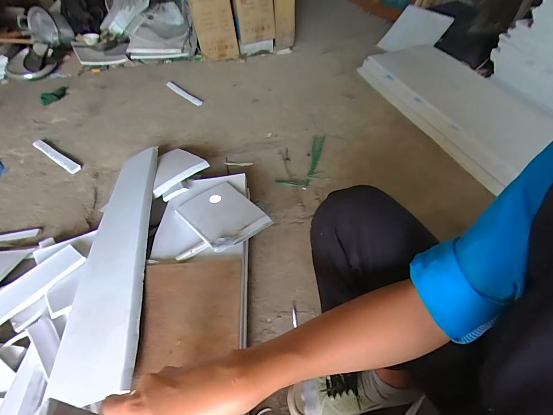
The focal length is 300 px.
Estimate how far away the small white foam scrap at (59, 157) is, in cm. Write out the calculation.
Endpoints: (33, 141), (79, 171)
Actual size ≈ 19.8 cm
Size in pixels = √((79 − 33)² + (171 − 141)²) = 55 px
Depth = focal length × actual size ÷ size in pixels = 300 × 19.8 ÷ 55 = 108.0 cm
